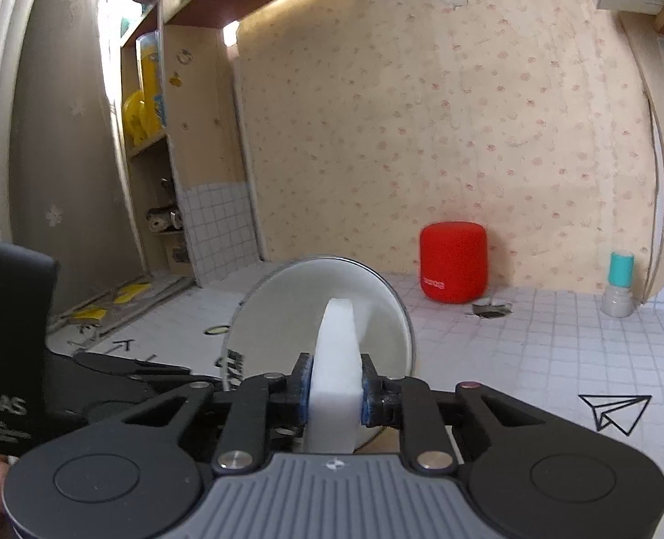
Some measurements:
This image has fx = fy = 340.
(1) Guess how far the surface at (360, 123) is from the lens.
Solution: 396mm
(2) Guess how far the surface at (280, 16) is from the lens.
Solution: 404mm
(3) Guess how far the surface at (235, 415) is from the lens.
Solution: 70mm
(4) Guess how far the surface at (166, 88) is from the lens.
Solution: 416mm
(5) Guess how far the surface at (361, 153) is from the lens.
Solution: 413mm
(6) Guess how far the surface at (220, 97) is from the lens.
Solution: 489mm
